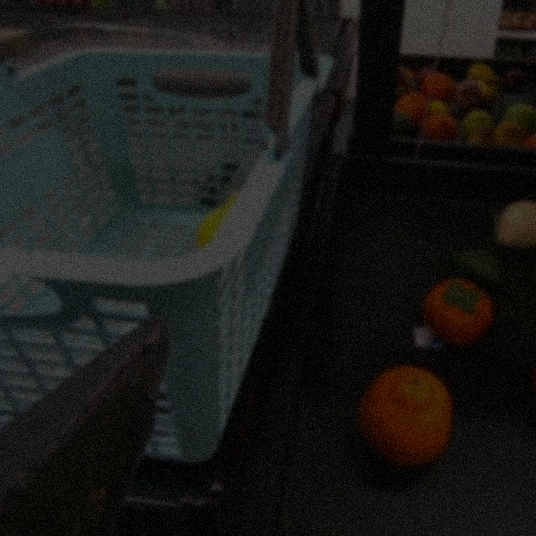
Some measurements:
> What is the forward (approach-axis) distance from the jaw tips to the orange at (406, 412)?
255 mm.
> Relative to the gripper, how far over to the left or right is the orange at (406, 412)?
Right 64 mm.
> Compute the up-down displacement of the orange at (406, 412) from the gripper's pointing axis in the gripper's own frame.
Down 319 mm.
